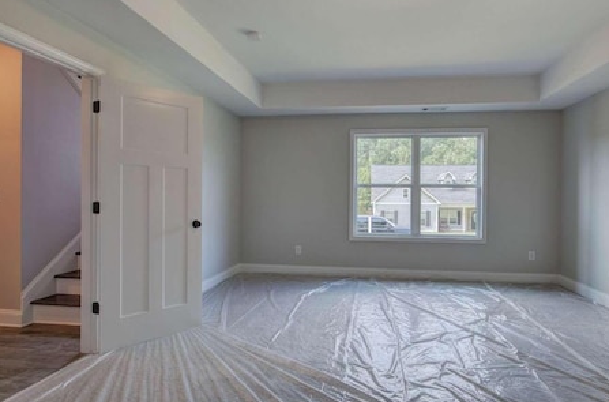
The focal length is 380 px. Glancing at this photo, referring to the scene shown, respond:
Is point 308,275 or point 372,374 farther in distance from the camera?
point 308,275

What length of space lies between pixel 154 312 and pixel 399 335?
2.01 metres

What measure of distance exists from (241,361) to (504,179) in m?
4.16

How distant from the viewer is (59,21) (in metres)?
2.49

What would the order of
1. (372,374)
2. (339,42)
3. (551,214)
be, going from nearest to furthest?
1. (372,374)
2. (339,42)
3. (551,214)

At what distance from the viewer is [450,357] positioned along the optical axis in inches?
104

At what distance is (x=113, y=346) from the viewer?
289cm

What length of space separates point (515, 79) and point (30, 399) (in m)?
5.30

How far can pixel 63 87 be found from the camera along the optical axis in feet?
12.9

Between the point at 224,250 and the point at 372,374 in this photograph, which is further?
the point at 224,250

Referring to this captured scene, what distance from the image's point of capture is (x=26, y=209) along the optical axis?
3549 mm

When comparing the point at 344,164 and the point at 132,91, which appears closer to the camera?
the point at 132,91

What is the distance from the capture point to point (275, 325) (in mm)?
3386

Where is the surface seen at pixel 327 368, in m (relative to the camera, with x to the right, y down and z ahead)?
(0.16, 1.13, 2.52)

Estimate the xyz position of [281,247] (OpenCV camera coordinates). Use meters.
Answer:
(-0.33, 0.69, 5.57)

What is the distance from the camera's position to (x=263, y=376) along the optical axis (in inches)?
95.4

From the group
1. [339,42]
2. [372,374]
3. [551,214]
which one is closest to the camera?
[372,374]

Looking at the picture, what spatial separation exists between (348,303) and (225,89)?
2.68 m

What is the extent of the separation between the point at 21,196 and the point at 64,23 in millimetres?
1782

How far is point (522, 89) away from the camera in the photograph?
14.4ft

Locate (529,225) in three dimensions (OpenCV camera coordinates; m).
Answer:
(3.04, 0.33, 4.92)

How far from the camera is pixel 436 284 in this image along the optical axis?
4.77 metres

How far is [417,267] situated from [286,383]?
336 cm
